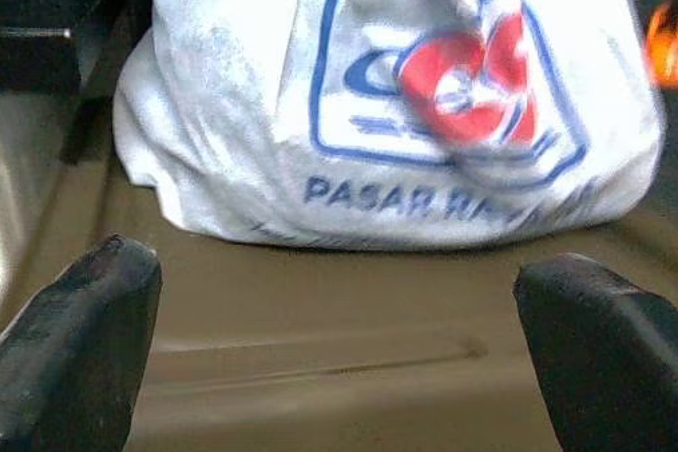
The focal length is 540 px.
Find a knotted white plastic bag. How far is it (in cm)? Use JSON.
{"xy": [405, 106], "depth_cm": 27.4}
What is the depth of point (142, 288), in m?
0.084
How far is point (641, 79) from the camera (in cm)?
31.7
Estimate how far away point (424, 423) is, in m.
0.209
